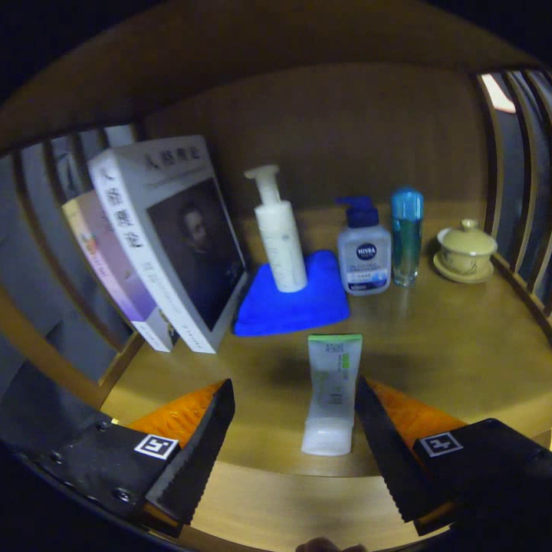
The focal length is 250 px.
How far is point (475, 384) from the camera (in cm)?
17.5
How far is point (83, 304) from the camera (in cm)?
22.2
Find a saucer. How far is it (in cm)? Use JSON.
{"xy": [468, 279], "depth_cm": 27.6}
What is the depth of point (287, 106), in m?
0.257
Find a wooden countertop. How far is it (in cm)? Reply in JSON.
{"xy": [468, 353], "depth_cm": 20.7}
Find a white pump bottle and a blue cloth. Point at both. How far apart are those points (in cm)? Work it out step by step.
White pump bottle: pixel (278, 231), depth ~ 28.0 cm
Blue cloth: pixel (292, 302), depth ~ 30.2 cm
Gap in the image plane ~ 9.6 cm
Depth gap = 30.2 - 28.0 = 2.2 cm
Distance = sqrt(gap in the image plane**2 + depth gap**2) = sqrt(9.6**2 + 2.2**2) = 9.8 cm
